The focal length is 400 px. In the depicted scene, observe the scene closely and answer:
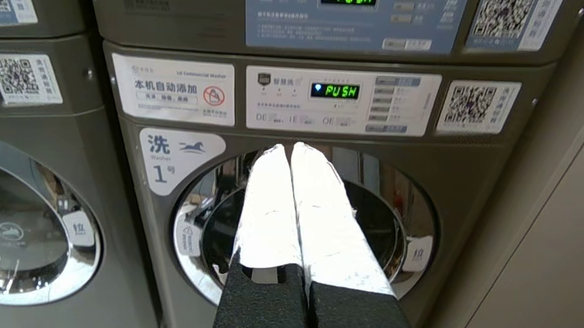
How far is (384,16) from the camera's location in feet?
1.80

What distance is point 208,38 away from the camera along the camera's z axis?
564 mm

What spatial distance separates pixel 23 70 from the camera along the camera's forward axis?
617 mm

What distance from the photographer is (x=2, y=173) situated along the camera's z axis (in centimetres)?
74.5

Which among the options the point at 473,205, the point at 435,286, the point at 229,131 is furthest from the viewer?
the point at 435,286

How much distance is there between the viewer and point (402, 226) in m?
0.82

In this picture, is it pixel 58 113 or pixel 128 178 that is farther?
pixel 128 178

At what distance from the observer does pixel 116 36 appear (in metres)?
0.58

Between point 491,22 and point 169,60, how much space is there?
0.45 meters

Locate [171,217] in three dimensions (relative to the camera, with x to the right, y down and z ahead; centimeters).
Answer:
(-24.2, 10.7, 79.4)

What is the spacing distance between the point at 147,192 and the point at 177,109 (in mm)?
213

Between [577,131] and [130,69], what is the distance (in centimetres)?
70.3

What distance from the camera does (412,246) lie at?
2.775ft

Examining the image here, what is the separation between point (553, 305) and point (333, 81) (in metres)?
0.73

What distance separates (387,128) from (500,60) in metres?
0.18

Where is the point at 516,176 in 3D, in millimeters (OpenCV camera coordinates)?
(413, 24, 784)

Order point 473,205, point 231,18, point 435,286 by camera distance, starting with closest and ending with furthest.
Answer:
point 231,18
point 473,205
point 435,286

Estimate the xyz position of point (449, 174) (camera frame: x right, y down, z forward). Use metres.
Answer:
(0.274, 0.018, 0.733)

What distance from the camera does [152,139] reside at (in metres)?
0.68

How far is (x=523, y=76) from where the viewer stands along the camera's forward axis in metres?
0.62

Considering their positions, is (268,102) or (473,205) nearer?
(268,102)

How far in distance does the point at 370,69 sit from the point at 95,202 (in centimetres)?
59.5

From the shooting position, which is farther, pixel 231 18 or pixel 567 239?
pixel 567 239
